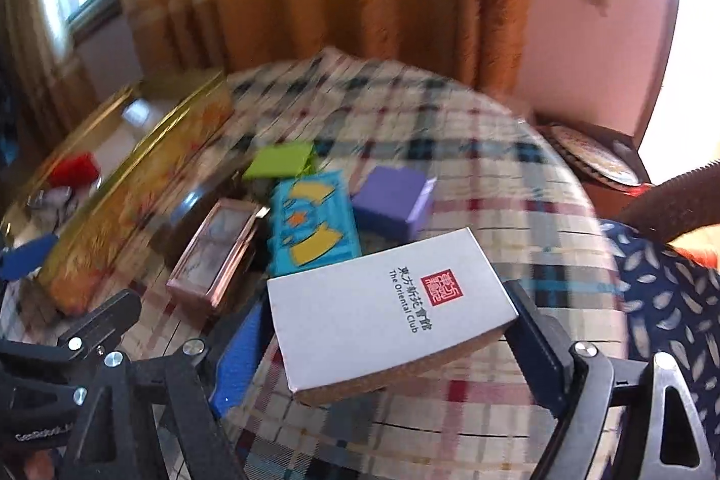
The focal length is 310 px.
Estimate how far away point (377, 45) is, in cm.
56.5
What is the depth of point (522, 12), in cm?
48.2
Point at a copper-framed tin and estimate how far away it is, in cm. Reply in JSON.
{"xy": [215, 255], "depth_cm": 15.5}
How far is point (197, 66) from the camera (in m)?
0.640
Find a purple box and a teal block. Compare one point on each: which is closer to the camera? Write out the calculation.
Purple box: pixel (392, 202), depth ≈ 17.1 cm
Teal block: pixel (310, 228), depth ≈ 14.6 cm
Depths: 14.6 < 17.1
Closer: teal block
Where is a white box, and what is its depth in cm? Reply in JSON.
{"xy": [392, 309], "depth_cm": 9.3}
